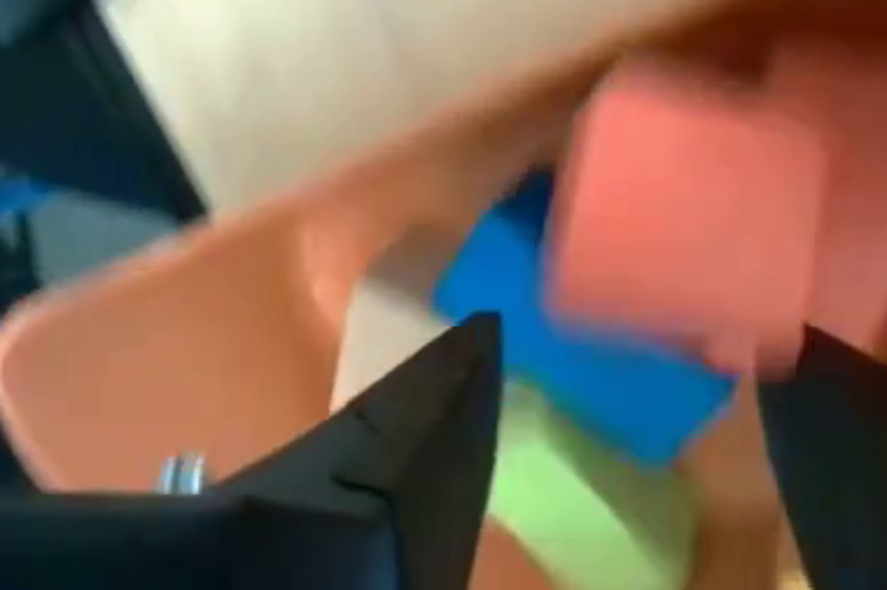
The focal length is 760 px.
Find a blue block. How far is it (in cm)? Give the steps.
Position in the image: (643, 395)
Endpoints: (476, 229), (687, 440)
Size in the image = √((687 − 476)² + (440 − 229)²) = 298 px
Real size ≈ 6.0 cm
Distance from the camera = focal length × real size ÷ size in the image = 760 × 6.0 ÷ 298 = 15.3 cm
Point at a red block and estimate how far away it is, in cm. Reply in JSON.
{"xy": [883, 103], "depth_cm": 12.5}
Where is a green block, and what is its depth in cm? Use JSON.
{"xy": [596, 511], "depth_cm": 16.9}
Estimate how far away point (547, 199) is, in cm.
15.3
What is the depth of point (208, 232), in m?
0.147
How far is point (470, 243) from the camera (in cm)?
15.0
